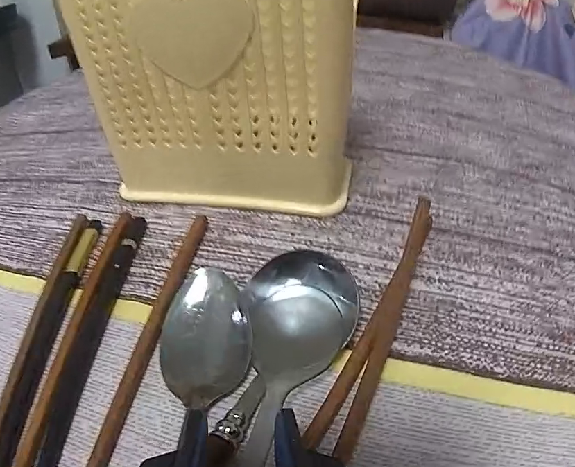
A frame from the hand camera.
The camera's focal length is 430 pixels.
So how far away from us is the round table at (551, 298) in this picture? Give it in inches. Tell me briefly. Approximately 7.0 inches.
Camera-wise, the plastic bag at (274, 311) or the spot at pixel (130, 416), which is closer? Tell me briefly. The camera can't see the plastic bag from here.
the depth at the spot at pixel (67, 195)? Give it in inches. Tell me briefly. 10.0 inches from the camera.
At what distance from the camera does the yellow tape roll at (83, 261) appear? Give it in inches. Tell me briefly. I don't see a yellow tape roll.
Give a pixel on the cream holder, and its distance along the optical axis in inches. (211, 75), 7.2 inches
